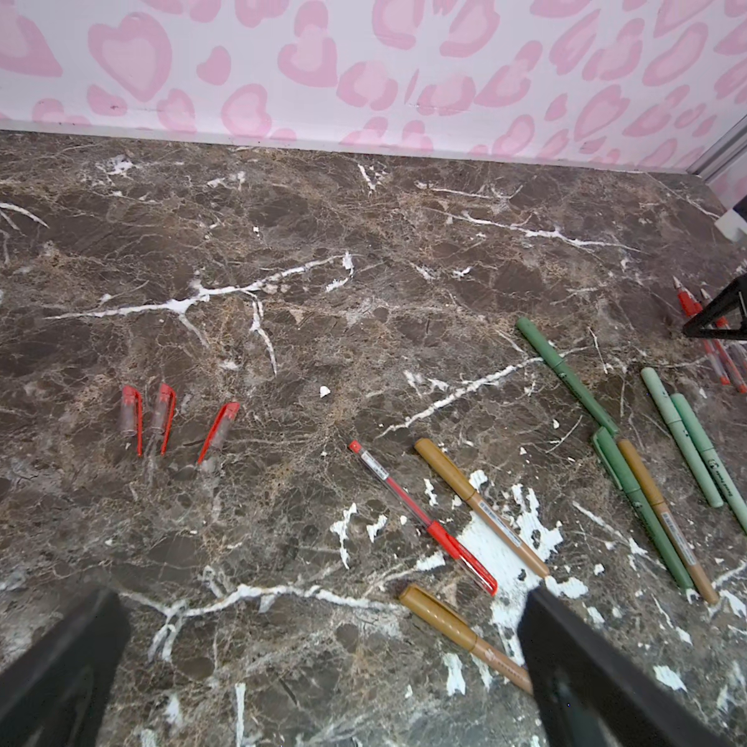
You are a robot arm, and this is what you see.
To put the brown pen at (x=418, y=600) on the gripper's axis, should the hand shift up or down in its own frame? The gripper should go down.
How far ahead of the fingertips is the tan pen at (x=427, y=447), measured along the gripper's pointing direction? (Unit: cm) Approx. 22.3 cm.
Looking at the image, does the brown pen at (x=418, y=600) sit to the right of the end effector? yes
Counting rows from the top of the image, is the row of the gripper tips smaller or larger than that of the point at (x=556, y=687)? The row number is smaller for the gripper tips.
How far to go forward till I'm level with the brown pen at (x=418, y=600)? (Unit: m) Approx. 0.135 m.
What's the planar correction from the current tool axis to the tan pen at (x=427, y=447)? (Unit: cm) Move 9.5 cm right and 12.1 cm down.
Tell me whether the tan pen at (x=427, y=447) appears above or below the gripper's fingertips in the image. The tan pen at (x=427, y=447) appears above the gripper's fingertips in the image.
